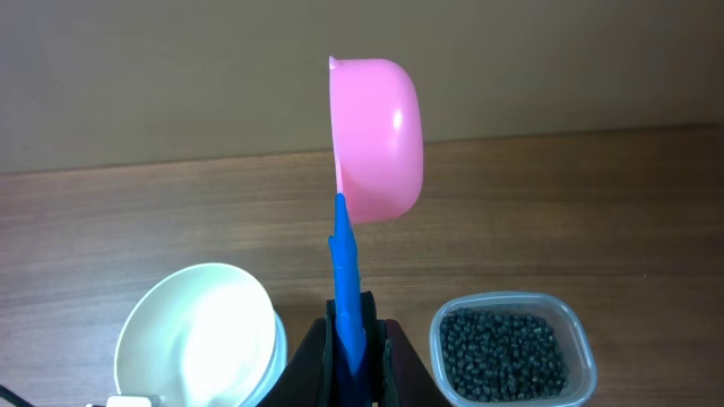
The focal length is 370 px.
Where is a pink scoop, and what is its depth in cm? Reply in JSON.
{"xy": [373, 180], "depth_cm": 11.8}
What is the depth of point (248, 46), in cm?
46.5
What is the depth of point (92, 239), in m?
0.573
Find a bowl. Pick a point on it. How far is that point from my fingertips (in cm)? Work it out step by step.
Where the fingertips would meet: at (357, 337), depth ≈ 9.5 cm
Bowl: at (539, 304), depth ≈ 41.3 cm
Forward = object depth - fingertip depth = 41.3 - 9.5 = 31.8 cm
Right of the fingertips ≈ 20.5 cm
Down from the fingertips ≈ 8.1 cm
Straight-line distance = √(forward² + right² + down²) = √(31.8² + 20.5² + 8.1²) = 38.7 cm
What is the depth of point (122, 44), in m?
0.455
